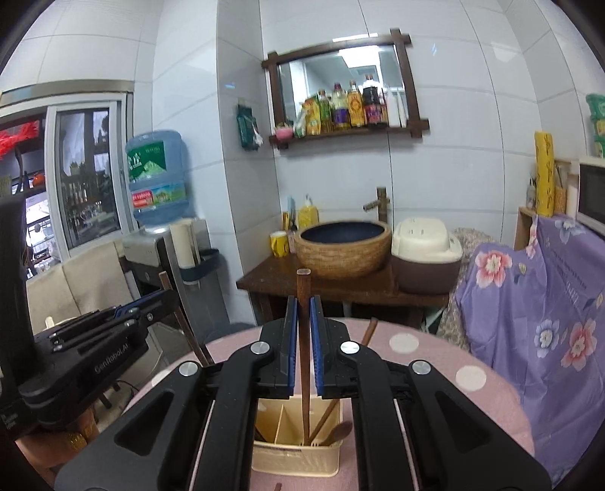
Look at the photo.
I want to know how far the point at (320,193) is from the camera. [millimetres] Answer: 1144
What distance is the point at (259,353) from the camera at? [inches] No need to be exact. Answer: 3
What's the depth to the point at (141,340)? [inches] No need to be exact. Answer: 3
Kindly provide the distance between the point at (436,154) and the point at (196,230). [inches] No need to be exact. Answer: 44
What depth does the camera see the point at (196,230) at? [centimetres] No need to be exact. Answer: 91
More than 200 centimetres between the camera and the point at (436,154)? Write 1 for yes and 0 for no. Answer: 0
